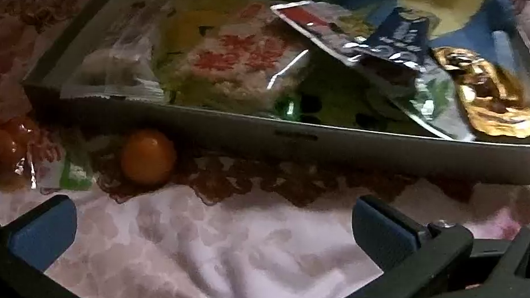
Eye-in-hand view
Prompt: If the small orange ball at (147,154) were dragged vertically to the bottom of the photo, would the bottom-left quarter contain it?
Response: Yes.

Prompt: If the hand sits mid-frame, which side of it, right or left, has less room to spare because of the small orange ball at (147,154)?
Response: Left.

